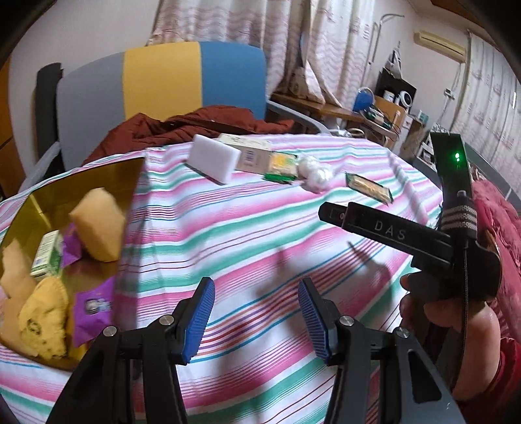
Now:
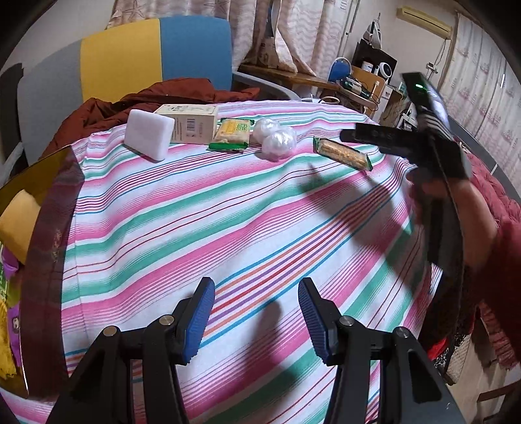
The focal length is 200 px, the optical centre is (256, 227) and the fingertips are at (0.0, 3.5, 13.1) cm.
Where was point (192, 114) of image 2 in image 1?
[252, 147]
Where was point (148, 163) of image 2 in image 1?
[214, 185]
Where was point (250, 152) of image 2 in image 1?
[298, 184]
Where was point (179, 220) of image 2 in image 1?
[251, 234]
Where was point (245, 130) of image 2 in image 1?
[292, 164]
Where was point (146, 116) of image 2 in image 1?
[212, 144]
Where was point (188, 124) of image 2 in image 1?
[247, 155]
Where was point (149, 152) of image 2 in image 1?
[215, 175]
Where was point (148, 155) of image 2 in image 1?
[214, 177]
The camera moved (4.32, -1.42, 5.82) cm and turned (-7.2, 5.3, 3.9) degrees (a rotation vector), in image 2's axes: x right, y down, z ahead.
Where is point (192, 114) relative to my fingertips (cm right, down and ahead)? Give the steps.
In image 1: (252, 147)
Lens distortion: too large to triangulate
Estimated depth: about 23.4 cm
Right of the camera: about -8.7 cm
Down from the camera: about -15.6 cm
Offset = (right, down, depth) - fingertips = (-8.7, -15.6, 23.4) - (0.0, 3.5, 13.1) = (-8.7, -19.1, 10.3) cm
Between the fingers? no
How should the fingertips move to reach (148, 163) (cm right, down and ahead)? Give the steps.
In image 1: (214, 185)
Lens distortion: too large to triangulate
Estimated depth: about 22.5 cm
Right of the camera: about -14.1 cm
Down from the camera: about -8.4 cm
Offset = (right, down, depth) - fingertips = (-14.1, -8.4, 22.5) - (0.0, 3.5, 13.1) = (-14.1, -11.9, 9.4) cm
Between the fingers? no
